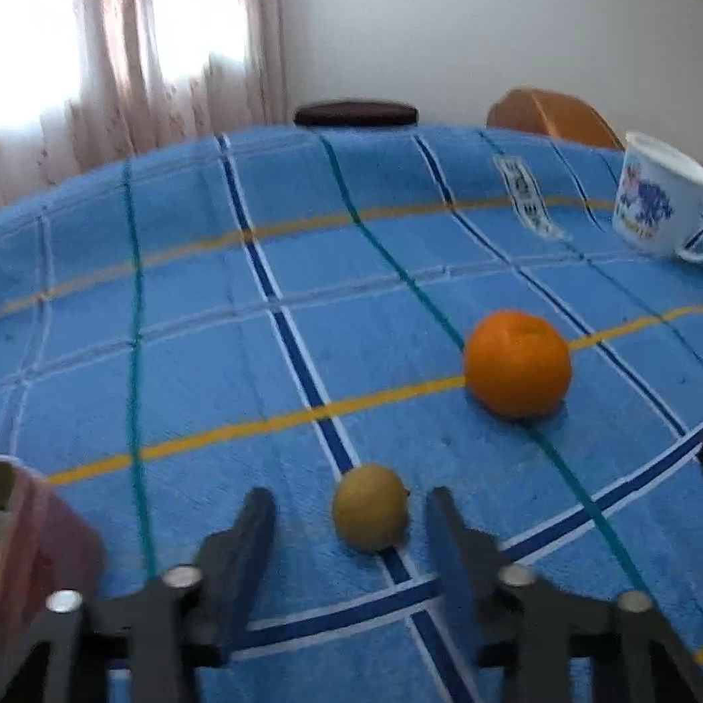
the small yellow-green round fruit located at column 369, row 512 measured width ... 2.3 cm
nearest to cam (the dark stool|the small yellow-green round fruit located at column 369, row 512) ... the small yellow-green round fruit
